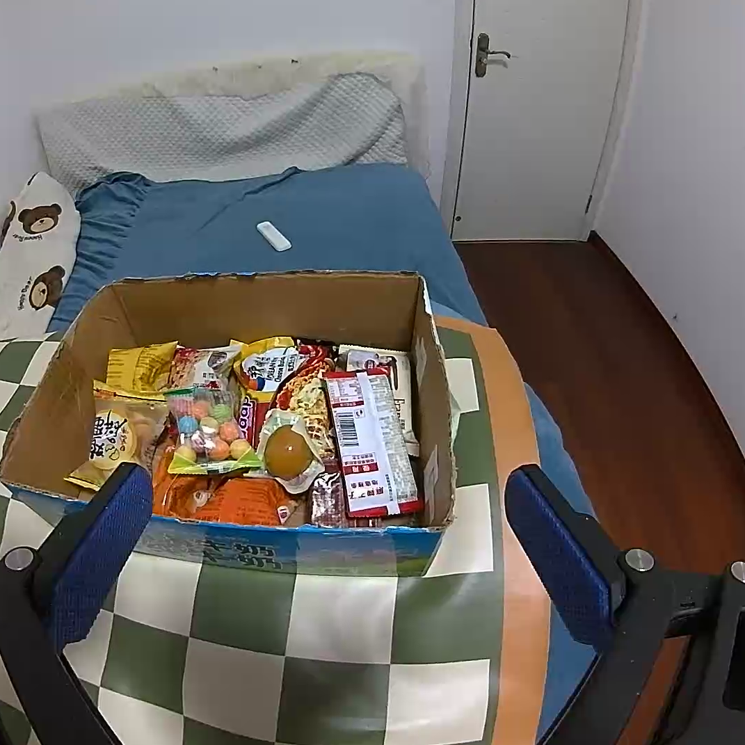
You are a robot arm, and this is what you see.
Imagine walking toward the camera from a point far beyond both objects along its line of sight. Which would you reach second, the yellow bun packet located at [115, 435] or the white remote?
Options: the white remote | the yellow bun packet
the yellow bun packet
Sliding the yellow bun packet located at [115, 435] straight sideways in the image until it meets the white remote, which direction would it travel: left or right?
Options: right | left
right
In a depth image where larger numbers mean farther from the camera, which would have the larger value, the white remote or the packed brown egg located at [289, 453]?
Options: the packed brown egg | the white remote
the white remote
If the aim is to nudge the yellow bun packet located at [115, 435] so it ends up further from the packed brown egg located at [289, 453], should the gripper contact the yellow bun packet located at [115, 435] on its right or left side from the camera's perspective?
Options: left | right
right
